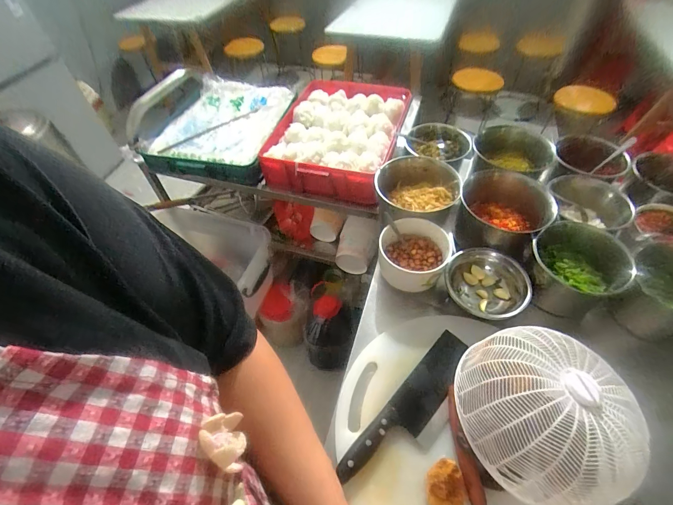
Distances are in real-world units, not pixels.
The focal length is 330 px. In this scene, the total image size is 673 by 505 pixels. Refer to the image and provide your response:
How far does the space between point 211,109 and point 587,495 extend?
1.386 meters

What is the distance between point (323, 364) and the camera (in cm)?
134.5

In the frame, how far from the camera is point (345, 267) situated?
43.66 inches

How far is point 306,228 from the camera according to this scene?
1.173 meters

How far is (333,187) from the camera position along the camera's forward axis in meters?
0.926

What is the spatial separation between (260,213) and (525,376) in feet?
3.763

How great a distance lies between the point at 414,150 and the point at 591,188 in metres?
0.392

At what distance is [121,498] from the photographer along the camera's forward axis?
5.72 inches

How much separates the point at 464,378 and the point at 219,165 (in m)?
0.874

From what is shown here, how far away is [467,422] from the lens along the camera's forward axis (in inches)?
18.31

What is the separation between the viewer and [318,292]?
1271mm

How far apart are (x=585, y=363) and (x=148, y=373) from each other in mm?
551

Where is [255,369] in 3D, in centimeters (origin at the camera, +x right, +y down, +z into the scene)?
(-8.6, 12.4, 35.2)

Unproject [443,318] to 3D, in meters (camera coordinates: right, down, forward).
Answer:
(0.201, 0.125, 0.625)

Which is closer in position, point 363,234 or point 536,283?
point 536,283

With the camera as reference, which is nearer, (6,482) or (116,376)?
(6,482)

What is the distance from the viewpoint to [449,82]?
2.002m

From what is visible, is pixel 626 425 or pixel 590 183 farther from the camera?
pixel 590 183

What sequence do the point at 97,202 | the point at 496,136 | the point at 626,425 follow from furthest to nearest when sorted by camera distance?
the point at 496,136
the point at 626,425
the point at 97,202

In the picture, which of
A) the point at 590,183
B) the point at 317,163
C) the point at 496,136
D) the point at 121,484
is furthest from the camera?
the point at 317,163

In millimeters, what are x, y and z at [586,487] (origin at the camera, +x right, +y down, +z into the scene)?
(295, 277, 392)

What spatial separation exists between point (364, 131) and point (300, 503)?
0.976 m

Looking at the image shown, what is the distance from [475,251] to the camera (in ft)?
2.221
